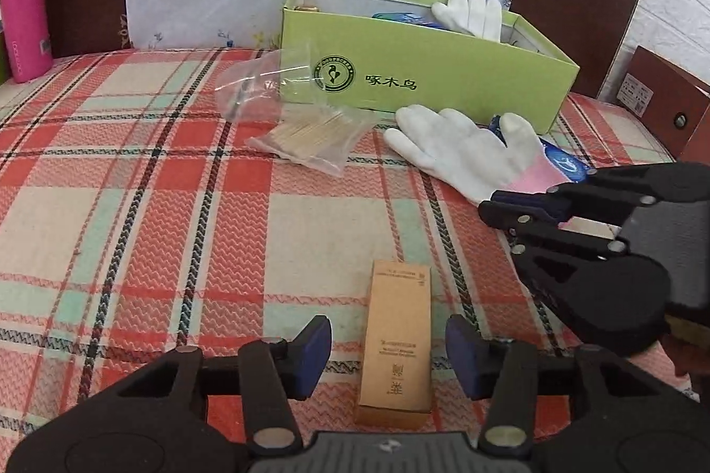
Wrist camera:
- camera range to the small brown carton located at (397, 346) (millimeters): 167
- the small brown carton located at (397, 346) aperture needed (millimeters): 30
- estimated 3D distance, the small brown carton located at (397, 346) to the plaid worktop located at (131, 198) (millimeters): 196
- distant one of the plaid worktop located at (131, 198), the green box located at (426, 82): green box
